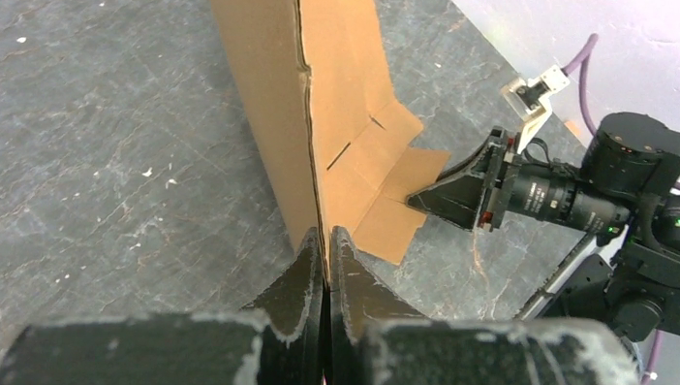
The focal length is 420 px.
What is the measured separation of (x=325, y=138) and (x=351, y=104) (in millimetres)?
60

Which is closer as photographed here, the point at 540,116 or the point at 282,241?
the point at 540,116

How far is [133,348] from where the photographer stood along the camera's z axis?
0.032m

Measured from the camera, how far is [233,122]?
1.565ft

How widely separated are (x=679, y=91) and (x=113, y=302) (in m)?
0.754

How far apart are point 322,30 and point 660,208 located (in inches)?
14.15

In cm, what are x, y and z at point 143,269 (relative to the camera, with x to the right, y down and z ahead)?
(-17.8, 6.9, 37.7)

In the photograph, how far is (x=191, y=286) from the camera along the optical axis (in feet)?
1.261

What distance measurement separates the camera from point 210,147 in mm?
453

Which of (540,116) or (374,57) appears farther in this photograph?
(374,57)

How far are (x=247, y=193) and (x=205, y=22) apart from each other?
245 millimetres

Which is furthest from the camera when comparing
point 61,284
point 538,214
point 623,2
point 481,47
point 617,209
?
point 481,47

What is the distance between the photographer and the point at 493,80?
0.680 metres

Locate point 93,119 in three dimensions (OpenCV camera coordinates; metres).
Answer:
(-0.253, -0.075, 0.421)

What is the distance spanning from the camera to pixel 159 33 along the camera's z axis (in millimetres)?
495

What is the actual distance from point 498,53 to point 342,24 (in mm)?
377

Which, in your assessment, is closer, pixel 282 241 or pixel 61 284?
pixel 61 284

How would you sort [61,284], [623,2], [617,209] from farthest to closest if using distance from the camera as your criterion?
[623,2]
[617,209]
[61,284]

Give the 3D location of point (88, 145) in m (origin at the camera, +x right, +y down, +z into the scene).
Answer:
(-0.249, -0.046, 0.408)

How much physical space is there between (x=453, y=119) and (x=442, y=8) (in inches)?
9.64

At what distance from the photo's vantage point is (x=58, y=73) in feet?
1.409

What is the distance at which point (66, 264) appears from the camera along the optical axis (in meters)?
0.357

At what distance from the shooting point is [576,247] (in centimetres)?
56.4
